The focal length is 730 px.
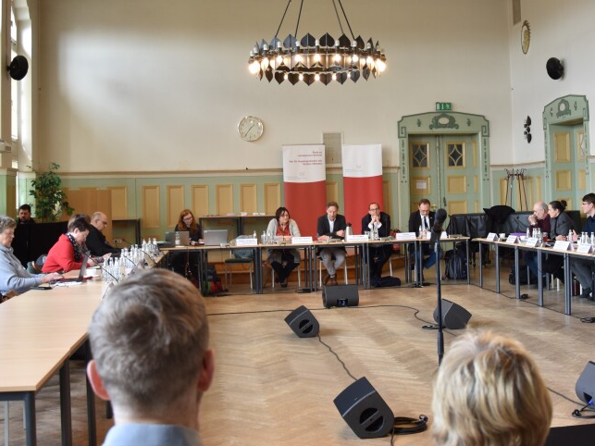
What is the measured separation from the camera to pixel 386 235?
34.1ft

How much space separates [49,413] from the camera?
4767 mm

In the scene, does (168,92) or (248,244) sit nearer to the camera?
(248,244)

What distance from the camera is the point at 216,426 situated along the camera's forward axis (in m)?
4.32

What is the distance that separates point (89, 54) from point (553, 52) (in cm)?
771

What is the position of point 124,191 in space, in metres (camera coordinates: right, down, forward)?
(-2.89, -0.54, 12.50)

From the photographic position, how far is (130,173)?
12510 mm

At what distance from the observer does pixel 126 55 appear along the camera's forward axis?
494 inches

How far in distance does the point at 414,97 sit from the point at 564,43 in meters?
2.83

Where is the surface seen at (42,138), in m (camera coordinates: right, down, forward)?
(-4.18, -1.40, 12.35)

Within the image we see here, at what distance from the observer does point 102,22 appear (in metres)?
12.6

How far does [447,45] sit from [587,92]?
3.22 metres

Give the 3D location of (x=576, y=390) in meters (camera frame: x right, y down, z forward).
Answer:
(1.71, 1.03, 4.34)

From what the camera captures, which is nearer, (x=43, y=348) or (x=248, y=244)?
(x=43, y=348)

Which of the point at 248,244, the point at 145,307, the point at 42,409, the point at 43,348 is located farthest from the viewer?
the point at 248,244

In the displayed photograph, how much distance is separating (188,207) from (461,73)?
5.42 m

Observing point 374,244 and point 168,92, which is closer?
point 374,244

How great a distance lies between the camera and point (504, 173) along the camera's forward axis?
1297 cm

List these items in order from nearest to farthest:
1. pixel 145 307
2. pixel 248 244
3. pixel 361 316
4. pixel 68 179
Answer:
pixel 145 307 → pixel 361 316 → pixel 248 244 → pixel 68 179

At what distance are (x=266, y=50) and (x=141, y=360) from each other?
295 inches

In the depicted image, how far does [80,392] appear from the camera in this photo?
5.35 meters

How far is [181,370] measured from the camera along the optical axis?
4.19 ft

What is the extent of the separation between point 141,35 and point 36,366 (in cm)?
1042
